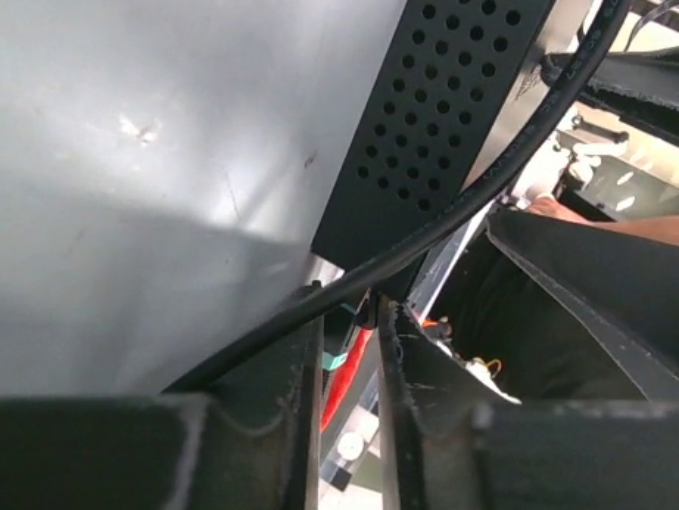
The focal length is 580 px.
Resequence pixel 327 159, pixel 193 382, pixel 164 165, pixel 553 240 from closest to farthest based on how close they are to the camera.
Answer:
pixel 164 165, pixel 193 382, pixel 327 159, pixel 553 240

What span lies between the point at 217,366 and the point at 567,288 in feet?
0.376

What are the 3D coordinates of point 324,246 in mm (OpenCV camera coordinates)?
(-4, -2, 133)

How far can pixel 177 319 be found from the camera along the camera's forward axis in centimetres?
8.8

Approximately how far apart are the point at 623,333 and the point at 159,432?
153 mm

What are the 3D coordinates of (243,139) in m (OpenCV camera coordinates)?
(-0.013, -0.016, 0.076)

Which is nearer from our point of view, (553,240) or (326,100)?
(326,100)

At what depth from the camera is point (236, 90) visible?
68 millimetres

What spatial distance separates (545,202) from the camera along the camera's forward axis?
100.3cm

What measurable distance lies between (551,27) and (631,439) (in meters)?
0.096

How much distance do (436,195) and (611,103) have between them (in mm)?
56

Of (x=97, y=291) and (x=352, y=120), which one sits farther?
(x=352, y=120)

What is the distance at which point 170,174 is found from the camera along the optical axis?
0.212 ft

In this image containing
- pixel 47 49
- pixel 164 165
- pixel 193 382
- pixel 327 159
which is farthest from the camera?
pixel 327 159

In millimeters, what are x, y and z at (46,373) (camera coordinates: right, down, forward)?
(-32, 13, 64)

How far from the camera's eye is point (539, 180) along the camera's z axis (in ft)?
3.424

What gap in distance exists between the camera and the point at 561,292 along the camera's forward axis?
6.62 inches

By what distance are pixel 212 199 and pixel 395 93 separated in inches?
2.04

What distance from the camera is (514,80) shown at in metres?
0.105

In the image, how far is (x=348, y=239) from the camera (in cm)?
13.0

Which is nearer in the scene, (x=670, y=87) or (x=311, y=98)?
(x=311, y=98)

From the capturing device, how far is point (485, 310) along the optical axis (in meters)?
1.017
